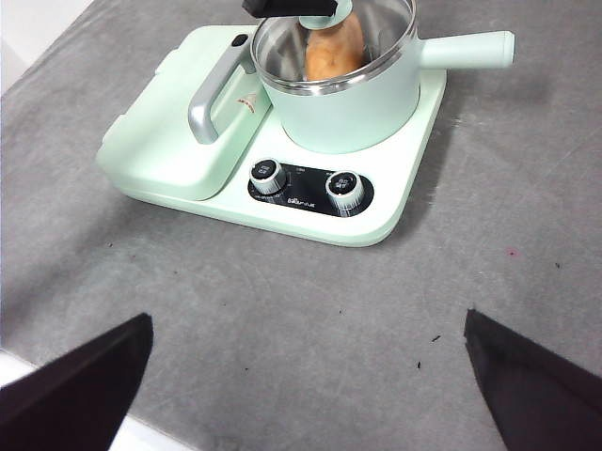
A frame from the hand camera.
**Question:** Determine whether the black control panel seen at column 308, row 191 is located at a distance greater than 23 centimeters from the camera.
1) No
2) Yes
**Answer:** 2)

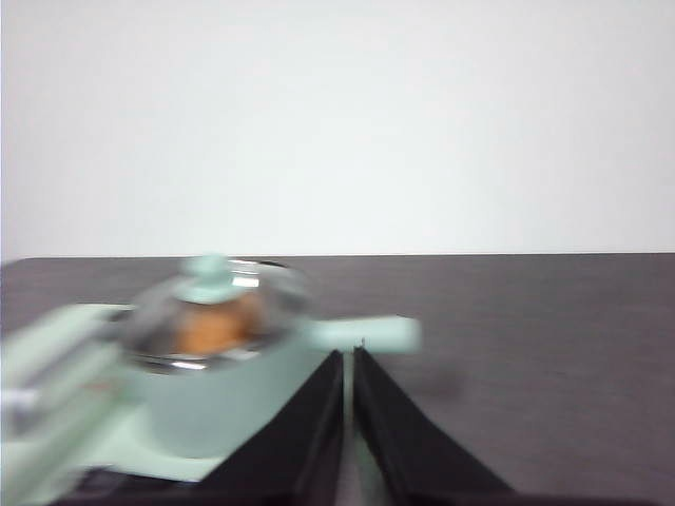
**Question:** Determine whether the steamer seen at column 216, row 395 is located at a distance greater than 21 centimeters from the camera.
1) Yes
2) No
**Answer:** 1)

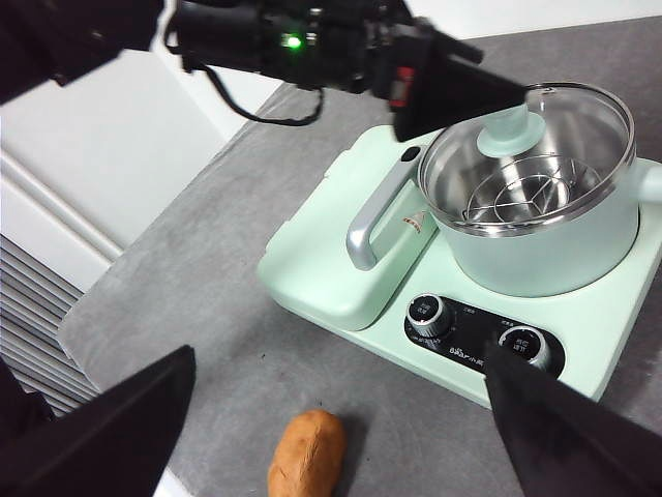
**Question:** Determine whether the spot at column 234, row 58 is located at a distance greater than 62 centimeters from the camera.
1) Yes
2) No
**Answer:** 2)

